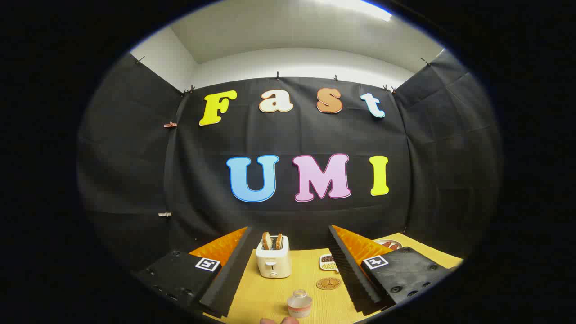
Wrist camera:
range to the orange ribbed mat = orange ribbed mat not found
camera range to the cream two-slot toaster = 16in
